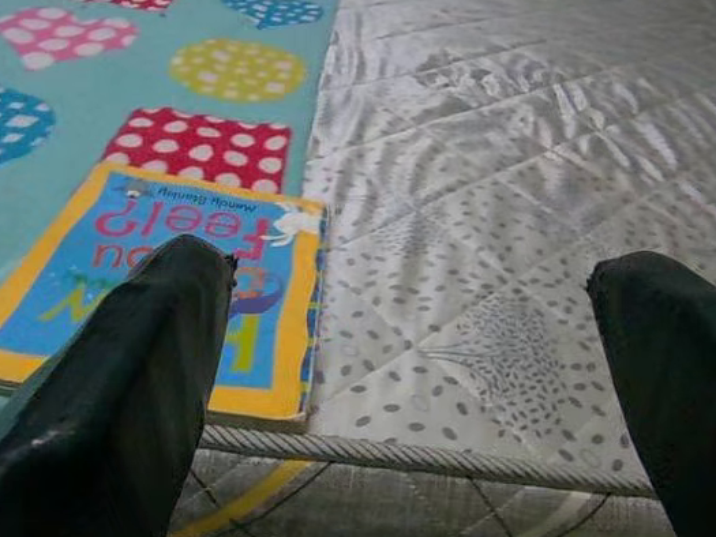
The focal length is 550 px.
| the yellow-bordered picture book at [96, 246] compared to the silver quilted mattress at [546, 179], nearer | The yellow-bordered picture book |
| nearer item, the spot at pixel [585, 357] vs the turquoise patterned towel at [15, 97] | The spot at pixel [585, 357] |
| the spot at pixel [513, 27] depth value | 80.5 cm |
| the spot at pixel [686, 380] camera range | 7.3 cm |
